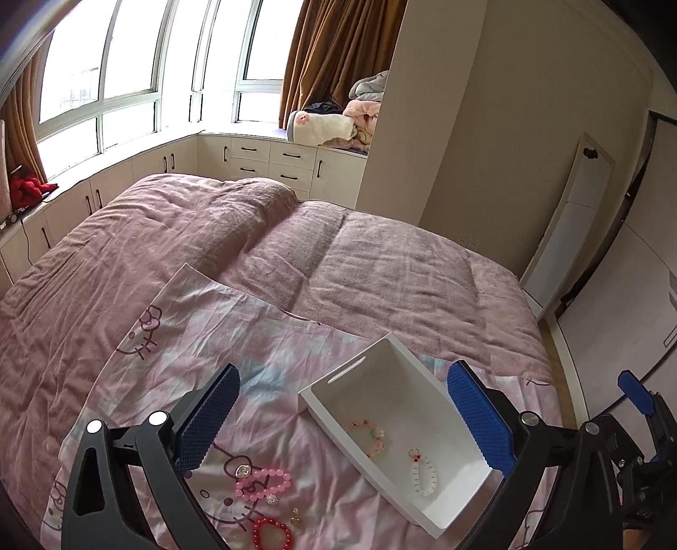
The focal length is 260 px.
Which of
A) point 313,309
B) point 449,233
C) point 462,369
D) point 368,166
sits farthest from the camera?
point 449,233

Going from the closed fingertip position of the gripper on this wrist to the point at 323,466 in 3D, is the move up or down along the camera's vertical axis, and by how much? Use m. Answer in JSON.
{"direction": "down", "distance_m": 0.239}

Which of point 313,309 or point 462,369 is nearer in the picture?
point 462,369

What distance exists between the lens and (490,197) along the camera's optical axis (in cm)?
126.2

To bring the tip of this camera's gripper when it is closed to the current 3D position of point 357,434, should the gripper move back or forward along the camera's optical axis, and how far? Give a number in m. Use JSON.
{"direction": "forward", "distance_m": 0.259}

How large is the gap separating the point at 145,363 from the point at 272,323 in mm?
268

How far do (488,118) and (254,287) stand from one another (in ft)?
4.562

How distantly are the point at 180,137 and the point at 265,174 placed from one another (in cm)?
77.7

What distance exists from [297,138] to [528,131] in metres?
1.456

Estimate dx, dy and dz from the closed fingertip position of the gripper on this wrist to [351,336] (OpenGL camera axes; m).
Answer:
(0.021, -0.055, -0.398)

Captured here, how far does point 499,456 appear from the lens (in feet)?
0.197

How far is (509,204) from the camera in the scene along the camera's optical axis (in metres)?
1.251

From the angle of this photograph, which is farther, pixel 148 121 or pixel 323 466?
pixel 148 121

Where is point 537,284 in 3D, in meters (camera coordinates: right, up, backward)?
(1.479, 0.059, -1.557)

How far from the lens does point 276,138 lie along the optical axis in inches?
61.62

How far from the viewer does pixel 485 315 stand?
25.91 inches

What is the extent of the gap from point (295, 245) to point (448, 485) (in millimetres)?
671

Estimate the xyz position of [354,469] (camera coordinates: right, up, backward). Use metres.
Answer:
(0.021, -0.286, -0.349)

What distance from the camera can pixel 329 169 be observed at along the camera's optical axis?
164.1 cm

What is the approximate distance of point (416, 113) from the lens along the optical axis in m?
1.027

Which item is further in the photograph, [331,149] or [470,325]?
[331,149]

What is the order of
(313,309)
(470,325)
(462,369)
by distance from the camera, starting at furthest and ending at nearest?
1. (470,325)
2. (313,309)
3. (462,369)

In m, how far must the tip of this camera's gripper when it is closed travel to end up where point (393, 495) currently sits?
0.259

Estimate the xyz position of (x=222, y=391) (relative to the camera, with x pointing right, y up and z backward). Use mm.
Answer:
(-48, -40, -92)

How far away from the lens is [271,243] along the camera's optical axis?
26.84 inches

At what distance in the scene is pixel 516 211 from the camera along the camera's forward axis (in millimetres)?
1262

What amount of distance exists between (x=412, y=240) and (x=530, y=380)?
0.581 metres
